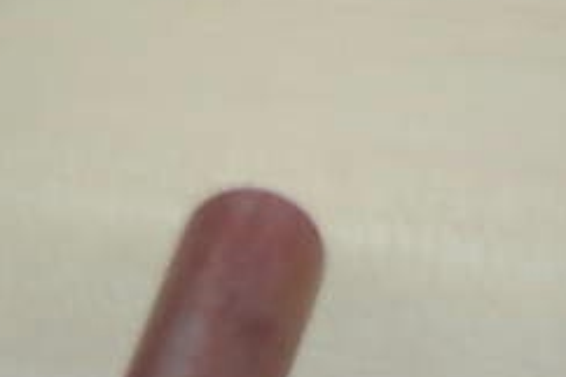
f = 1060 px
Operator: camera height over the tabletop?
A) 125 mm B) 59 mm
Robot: A
